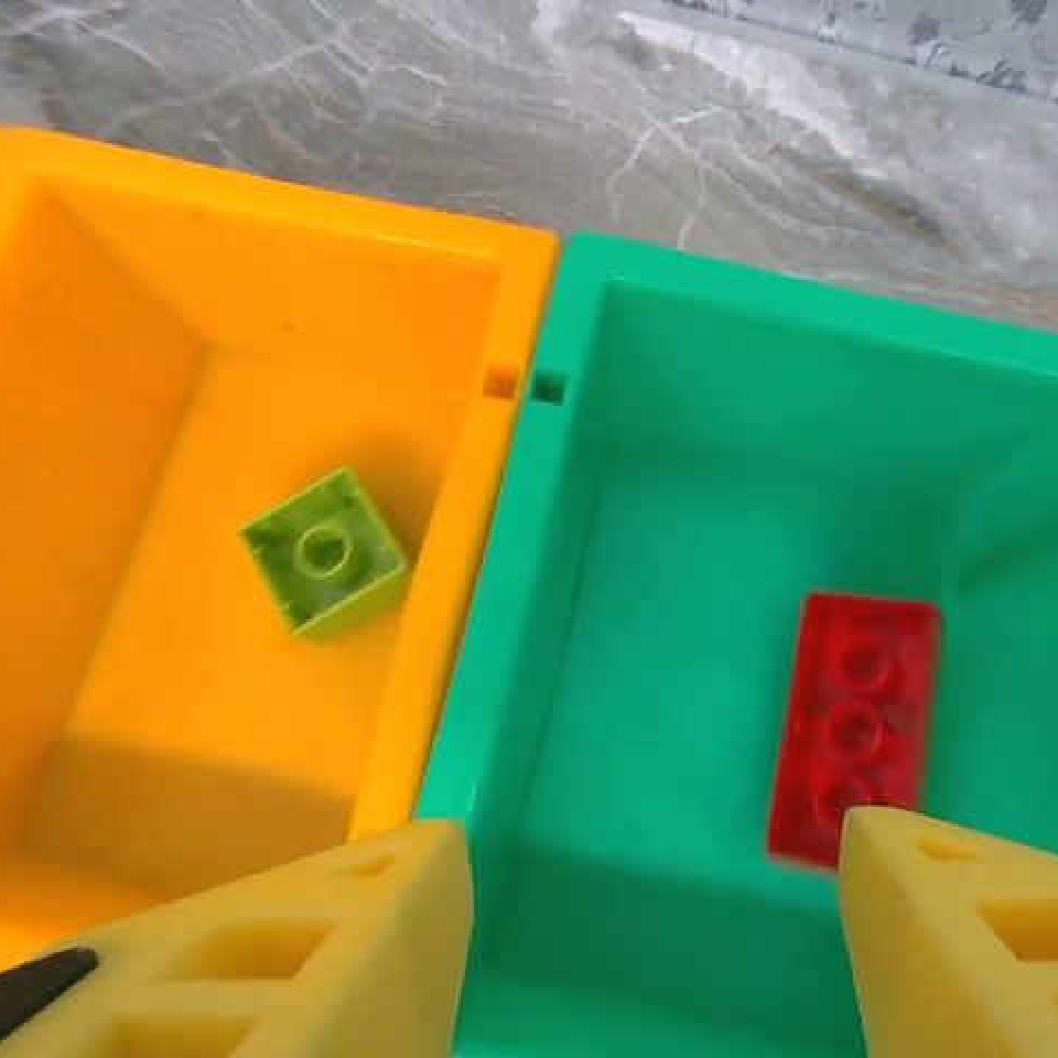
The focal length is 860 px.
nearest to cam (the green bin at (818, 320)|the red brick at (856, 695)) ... The green bin
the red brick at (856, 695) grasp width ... 3cm
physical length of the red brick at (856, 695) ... 6cm
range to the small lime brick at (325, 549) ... 22cm
